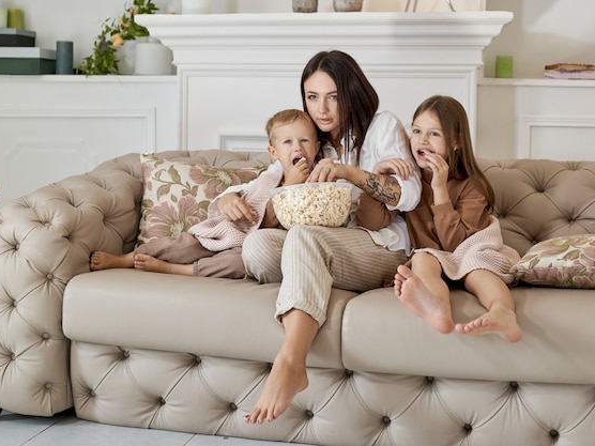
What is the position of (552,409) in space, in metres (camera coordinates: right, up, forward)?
(0.57, -0.41, 1.91)

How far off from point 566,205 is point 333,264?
826mm

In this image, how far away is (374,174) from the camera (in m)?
2.31

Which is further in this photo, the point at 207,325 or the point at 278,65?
the point at 278,65

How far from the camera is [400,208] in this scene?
2.32m

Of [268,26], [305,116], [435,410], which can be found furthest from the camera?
[268,26]

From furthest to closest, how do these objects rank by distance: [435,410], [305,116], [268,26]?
1. [268,26]
2. [305,116]
3. [435,410]

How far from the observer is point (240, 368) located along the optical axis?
2.09m

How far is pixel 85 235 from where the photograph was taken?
2.35 metres

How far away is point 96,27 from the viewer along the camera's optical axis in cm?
410

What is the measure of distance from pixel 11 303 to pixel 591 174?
5.55 ft

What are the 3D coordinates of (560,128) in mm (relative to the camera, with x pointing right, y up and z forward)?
(1095, 392, 3594)

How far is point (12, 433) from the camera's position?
2162 millimetres

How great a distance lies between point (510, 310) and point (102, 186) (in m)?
1.33

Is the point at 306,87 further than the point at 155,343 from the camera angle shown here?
Yes

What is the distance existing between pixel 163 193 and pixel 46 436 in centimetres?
80

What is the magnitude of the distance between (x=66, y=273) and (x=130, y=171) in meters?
0.63

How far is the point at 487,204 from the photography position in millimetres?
2395

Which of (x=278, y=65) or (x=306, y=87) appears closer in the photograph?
(x=306, y=87)

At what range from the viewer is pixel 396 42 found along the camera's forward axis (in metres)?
3.45

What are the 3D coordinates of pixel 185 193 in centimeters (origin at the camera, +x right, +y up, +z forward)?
(-34, 9, 260)

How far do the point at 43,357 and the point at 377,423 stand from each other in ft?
2.83

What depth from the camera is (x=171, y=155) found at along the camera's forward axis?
2929 millimetres
